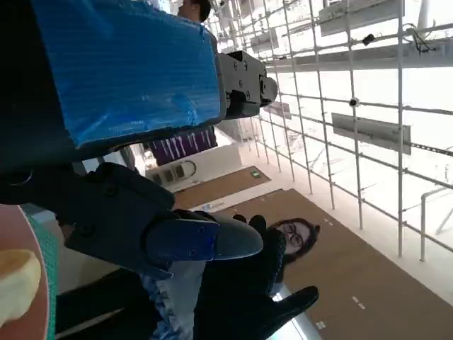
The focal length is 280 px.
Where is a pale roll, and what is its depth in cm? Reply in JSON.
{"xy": [15, 287], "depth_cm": 21.7}
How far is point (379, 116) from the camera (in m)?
2.812
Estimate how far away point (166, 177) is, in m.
4.811
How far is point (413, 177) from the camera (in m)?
2.688
